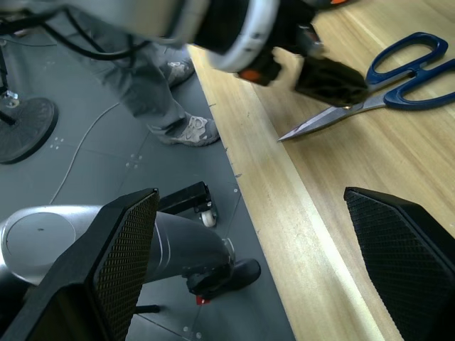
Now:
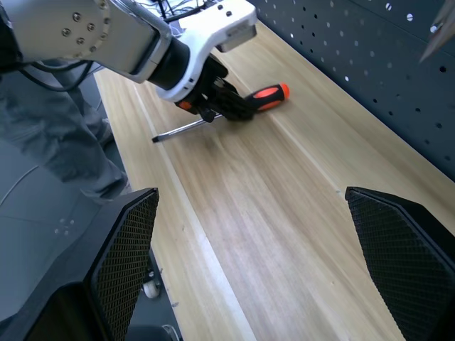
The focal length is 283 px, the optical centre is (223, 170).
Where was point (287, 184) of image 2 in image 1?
hidden
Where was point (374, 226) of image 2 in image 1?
on the gripper
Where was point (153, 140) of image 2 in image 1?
hidden
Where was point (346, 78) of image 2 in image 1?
out of view
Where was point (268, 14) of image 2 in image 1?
out of view
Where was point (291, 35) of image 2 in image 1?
out of view
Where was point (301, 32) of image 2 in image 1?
out of view
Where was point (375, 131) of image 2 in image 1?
out of view
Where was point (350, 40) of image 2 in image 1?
out of view
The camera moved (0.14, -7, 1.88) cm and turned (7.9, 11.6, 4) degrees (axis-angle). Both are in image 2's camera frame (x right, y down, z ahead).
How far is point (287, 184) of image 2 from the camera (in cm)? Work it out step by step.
In image 1: hidden, so can't triangulate
Estimated depth ≈ 29.9 cm
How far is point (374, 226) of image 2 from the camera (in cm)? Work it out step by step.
In image 1: it moves with the camera, so can't triangulate
Estimated depth ≈ 8.6 cm
